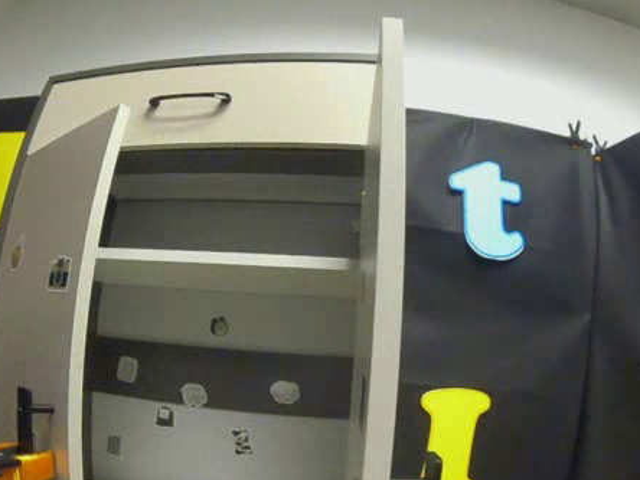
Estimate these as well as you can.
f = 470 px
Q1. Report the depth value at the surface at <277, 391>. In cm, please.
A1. roughly 78 centimeters

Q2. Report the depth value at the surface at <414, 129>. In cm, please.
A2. roughly 117 centimeters

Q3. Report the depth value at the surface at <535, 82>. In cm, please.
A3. roughly 158 centimeters

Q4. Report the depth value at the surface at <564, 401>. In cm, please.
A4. roughly 95 centimeters

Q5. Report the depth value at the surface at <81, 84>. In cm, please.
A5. roughly 63 centimeters

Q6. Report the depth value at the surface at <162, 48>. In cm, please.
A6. roughly 160 centimeters

